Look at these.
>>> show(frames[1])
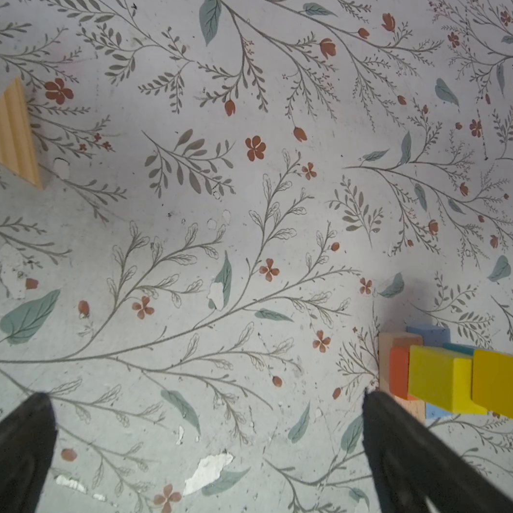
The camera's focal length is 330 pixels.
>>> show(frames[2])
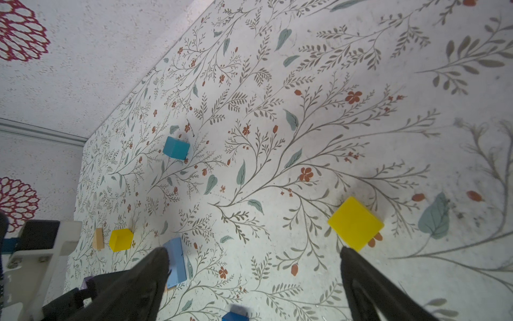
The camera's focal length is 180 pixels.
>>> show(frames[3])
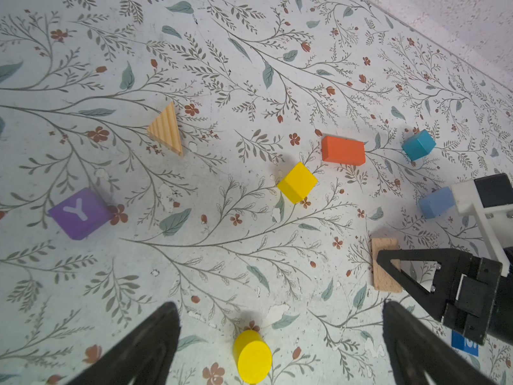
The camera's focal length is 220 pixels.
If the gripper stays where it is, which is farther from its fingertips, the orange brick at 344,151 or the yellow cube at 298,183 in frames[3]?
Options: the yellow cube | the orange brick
the orange brick

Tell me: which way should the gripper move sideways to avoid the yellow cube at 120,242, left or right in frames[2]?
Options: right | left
right

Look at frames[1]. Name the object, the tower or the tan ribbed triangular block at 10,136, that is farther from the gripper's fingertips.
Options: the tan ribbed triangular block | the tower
the tower

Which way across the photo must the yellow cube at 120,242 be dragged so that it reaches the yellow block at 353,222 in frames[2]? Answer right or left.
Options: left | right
right

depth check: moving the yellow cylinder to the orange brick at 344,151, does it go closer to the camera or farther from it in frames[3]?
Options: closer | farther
farther

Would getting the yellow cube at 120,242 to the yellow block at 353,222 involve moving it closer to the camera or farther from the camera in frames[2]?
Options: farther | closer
closer

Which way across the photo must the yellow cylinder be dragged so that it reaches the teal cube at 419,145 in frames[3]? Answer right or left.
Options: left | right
right

